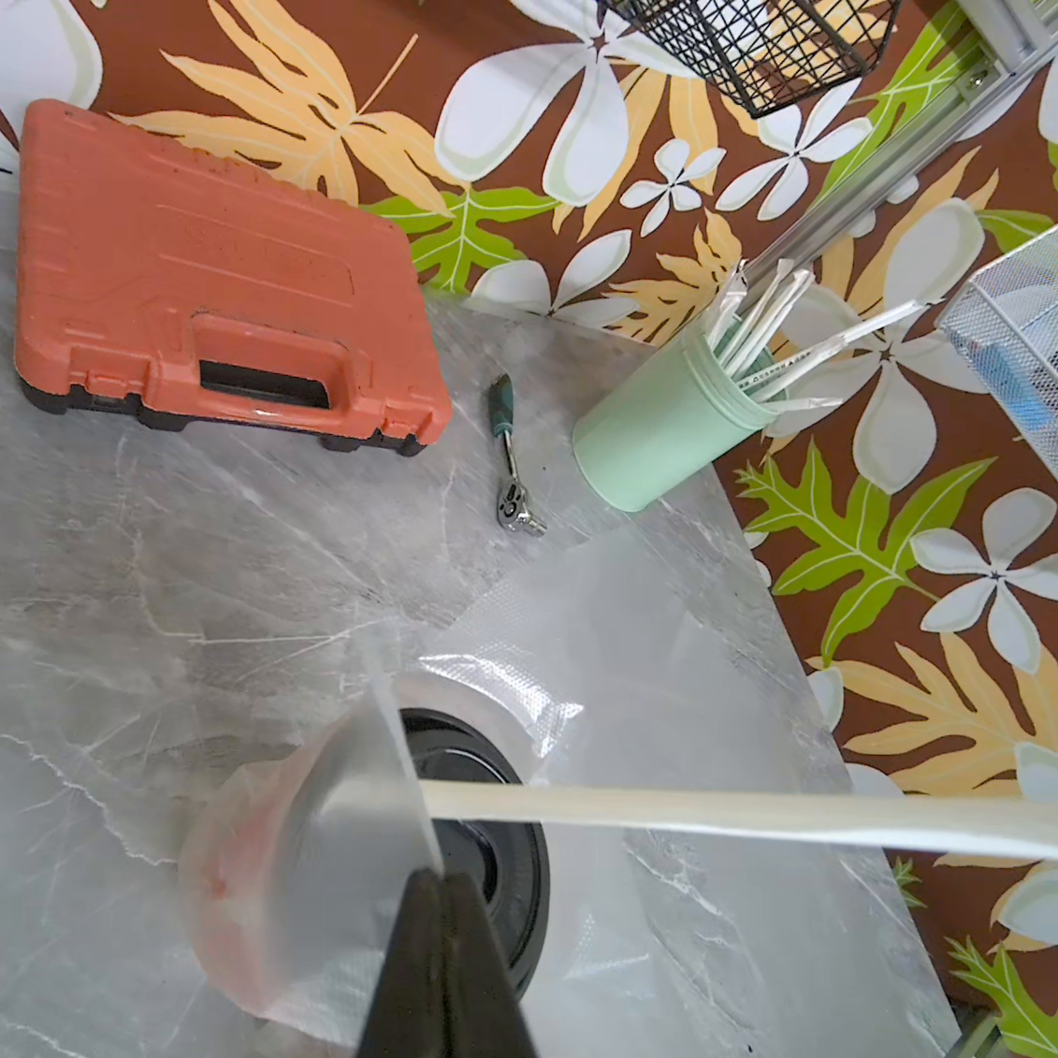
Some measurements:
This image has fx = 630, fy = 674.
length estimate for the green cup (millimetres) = 152
